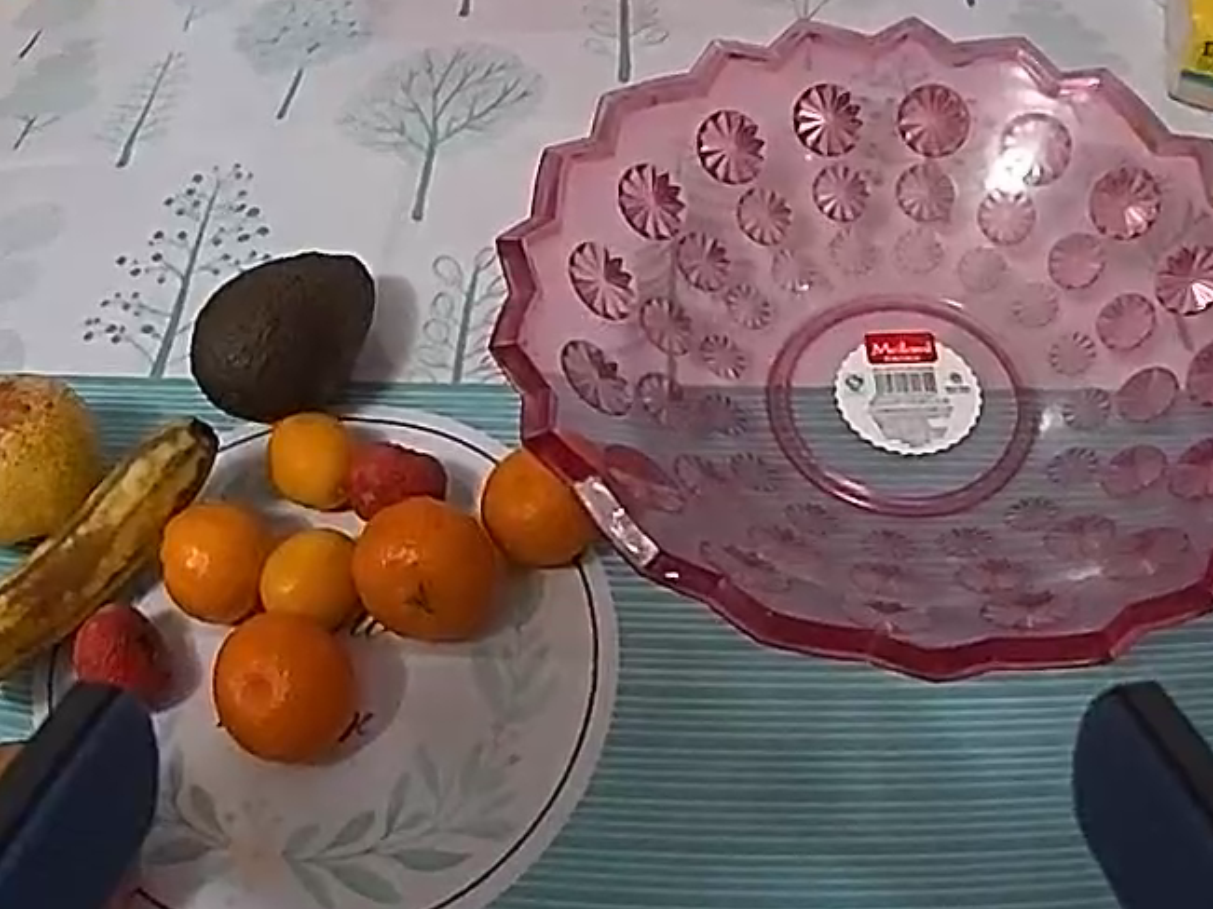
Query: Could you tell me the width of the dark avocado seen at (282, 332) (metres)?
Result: about 0.065 m
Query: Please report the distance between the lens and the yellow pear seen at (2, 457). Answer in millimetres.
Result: about 350 mm
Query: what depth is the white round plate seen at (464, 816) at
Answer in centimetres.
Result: about 32.4 cm
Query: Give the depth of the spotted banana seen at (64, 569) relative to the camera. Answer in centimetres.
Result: about 35.0 cm
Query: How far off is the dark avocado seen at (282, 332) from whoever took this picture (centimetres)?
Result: about 38.6 cm
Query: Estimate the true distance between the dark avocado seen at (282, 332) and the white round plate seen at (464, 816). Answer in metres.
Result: about 0.175 m
